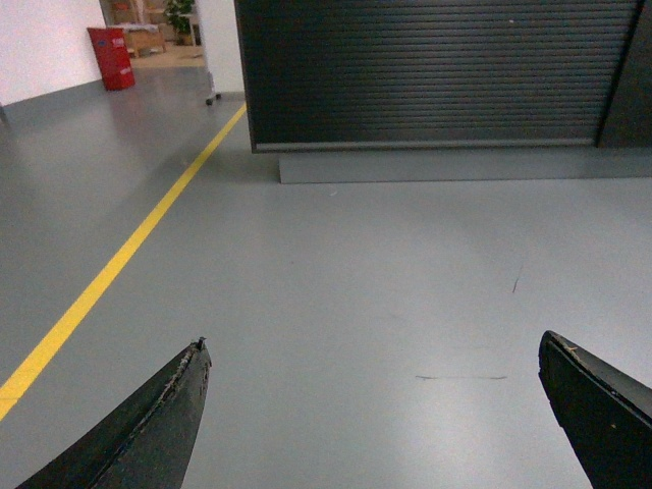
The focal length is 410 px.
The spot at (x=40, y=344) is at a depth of 0.925 m.
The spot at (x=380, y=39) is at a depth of 1.420 m.
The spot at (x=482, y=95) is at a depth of 1.513 m.
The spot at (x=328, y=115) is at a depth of 1.552 m.
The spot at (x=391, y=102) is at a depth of 1.527 m.
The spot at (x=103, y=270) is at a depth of 1.170 m.
